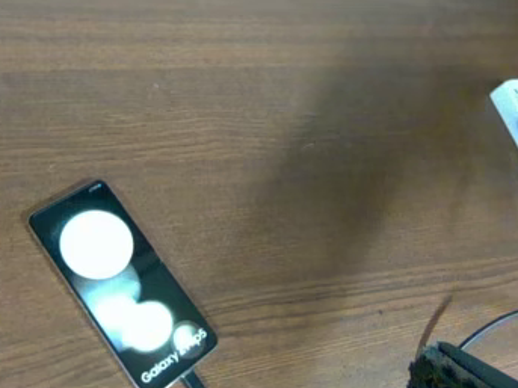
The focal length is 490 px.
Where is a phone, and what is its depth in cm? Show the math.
Pixel: (136, 302)
Opposite edges: (60, 199), (185, 374)
Size in pixels = sqrt((185 - 60)^2 + (374 - 199)^2) = 215 px
True size: about 16.6 cm
Depth = focal length * true size / size in pixels = 490 * 16.6 / 215 = 37.8 cm
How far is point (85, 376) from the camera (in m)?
0.345
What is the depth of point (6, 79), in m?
0.437
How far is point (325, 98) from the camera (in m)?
0.534
